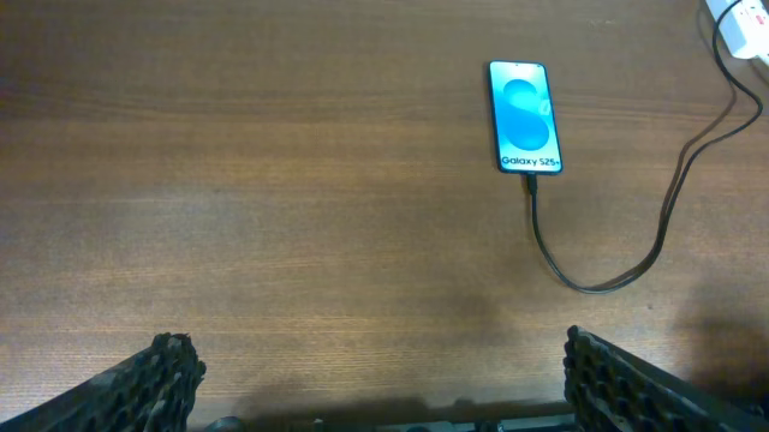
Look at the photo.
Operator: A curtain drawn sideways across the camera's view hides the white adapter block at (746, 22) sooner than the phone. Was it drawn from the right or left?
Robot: right
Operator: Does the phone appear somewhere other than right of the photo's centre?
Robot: no
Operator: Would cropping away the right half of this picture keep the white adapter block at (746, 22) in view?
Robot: no
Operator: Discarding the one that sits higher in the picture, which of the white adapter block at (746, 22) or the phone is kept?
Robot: the phone
